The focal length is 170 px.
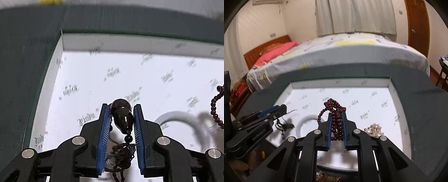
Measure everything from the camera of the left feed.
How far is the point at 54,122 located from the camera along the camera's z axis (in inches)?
6.46

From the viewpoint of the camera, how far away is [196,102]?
0.191 m

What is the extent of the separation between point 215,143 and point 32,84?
22.8cm

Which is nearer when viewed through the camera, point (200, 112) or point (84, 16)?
point (200, 112)

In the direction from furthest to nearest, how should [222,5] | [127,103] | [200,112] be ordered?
[222,5] > [200,112] > [127,103]

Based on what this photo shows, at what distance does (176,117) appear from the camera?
0.574 feet

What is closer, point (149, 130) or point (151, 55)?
point (149, 130)

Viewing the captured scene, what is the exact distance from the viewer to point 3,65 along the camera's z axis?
20.6cm

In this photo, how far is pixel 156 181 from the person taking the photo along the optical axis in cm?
13.3

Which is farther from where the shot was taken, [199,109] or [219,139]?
[199,109]

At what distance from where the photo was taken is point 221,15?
1.344 feet

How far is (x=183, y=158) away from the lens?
6.3cm

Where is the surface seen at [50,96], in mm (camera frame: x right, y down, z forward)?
(-70, 8, 179)

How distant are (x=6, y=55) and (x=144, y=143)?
24.4 cm

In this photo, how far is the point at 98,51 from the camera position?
0.766 ft

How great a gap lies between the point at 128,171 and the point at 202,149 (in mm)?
81

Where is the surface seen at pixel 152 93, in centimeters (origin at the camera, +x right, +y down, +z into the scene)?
(4.9, 0.3, 19.6)

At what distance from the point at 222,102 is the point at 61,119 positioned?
206mm

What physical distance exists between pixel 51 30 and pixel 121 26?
0.141m

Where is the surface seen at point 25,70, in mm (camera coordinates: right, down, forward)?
(-119, -24, 204)

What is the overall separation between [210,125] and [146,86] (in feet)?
0.310

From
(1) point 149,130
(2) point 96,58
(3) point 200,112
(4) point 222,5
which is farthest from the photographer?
(4) point 222,5

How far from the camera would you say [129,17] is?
34.5 centimetres
